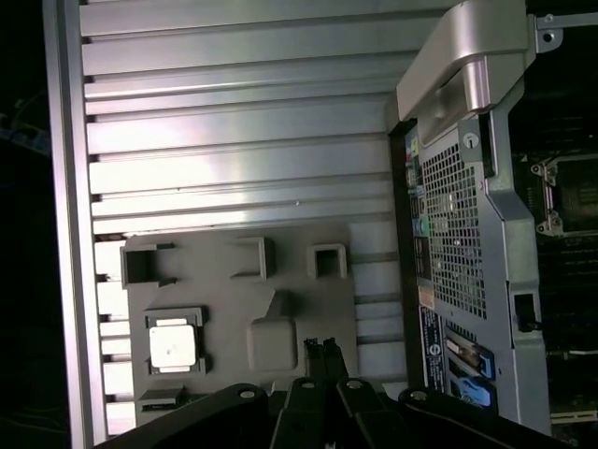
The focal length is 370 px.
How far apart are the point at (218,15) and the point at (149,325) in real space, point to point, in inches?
12.2 inches
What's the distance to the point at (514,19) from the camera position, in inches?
7.6 inches
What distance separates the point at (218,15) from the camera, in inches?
14.4 inches
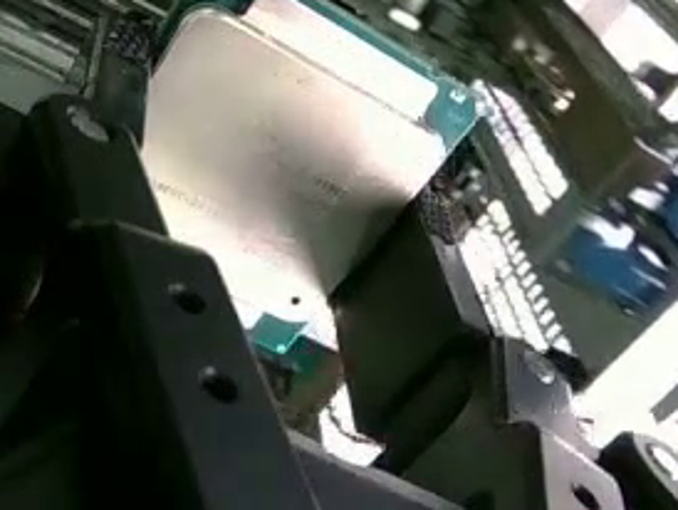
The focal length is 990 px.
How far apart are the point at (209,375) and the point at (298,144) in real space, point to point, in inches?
2.7 inches
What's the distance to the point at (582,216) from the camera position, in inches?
10.3 inches
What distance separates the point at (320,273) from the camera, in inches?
6.3 inches
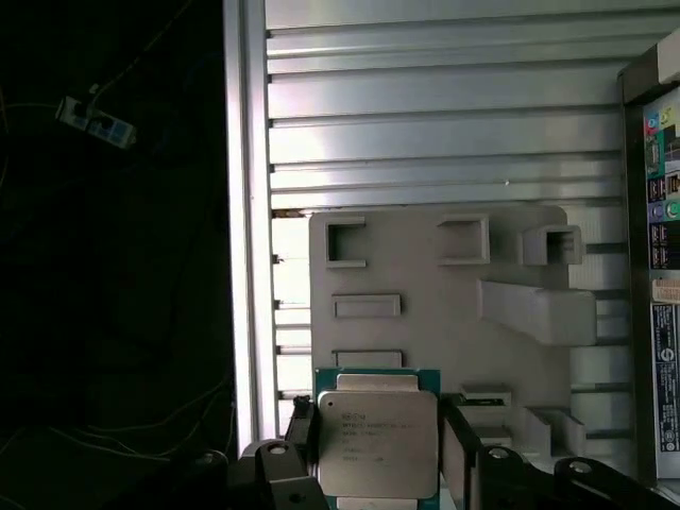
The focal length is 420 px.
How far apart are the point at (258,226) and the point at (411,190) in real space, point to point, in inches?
5.4 inches
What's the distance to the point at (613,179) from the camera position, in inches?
13.9 inches
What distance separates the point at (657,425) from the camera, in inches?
13.3 inches
